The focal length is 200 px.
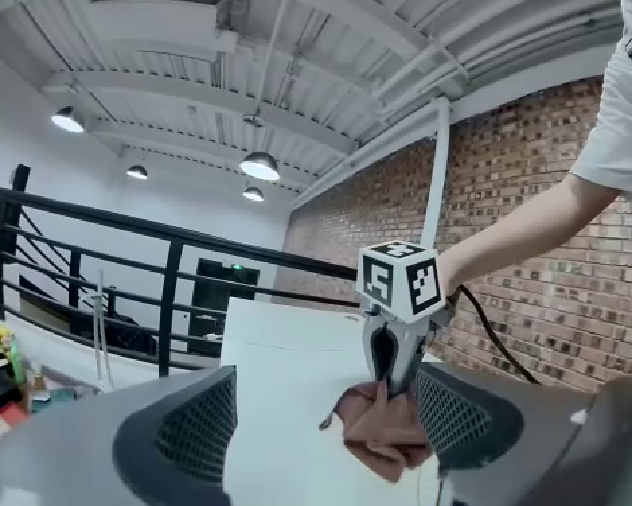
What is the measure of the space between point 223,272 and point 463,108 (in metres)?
6.353

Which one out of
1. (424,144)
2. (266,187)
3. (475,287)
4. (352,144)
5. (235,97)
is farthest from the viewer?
(266,187)

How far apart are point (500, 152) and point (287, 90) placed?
2531 mm

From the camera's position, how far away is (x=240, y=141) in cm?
392.0

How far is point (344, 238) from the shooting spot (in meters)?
2.768

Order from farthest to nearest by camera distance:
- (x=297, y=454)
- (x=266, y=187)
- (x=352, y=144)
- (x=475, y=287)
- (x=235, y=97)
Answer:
(x=266, y=187)
(x=352, y=144)
(x=235, y=97)
(x=475, y=287)
(x=297, y=454)

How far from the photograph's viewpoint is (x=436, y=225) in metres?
1.274

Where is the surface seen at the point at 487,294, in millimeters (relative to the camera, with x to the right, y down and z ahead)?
(989, 224, 939)

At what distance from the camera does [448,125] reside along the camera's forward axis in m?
1.292

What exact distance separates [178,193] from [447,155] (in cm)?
577.7

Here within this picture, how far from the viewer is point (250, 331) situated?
481 mm

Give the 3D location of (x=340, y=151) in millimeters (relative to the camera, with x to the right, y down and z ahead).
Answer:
(373, -1593, 3015)

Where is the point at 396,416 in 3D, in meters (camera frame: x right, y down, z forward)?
(0.096, 0.200, 0.193)

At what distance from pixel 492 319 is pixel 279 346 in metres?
1.163

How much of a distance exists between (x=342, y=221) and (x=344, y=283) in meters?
0.978

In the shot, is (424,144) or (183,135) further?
(183,135)

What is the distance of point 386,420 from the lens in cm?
19.0

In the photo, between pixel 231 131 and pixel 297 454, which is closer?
pixel 297 454

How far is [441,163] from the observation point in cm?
128.8

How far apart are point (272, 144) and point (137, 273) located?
4.682 metres

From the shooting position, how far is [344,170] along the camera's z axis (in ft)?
10.402

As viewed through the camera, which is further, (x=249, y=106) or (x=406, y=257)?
(x=249, y=106)

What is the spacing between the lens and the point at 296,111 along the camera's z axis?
2698 mm
